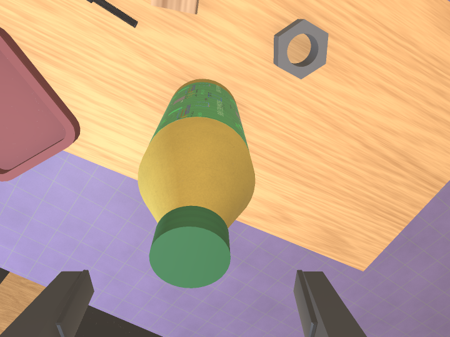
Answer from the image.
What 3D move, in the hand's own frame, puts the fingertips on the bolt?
Left 0.071 metres, up 0.084 metres, forward 0.184 metres.
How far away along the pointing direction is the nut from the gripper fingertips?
Approx. 0.180 metres.
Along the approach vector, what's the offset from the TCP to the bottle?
Approx. 0.031 metres.
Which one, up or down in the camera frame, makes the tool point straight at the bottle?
Up.
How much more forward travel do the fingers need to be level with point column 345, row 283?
Approx. 0.188 metres.
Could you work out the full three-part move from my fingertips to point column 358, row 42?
Right 0.126 metres, up 0.062 metres, forward 0.196 metres.
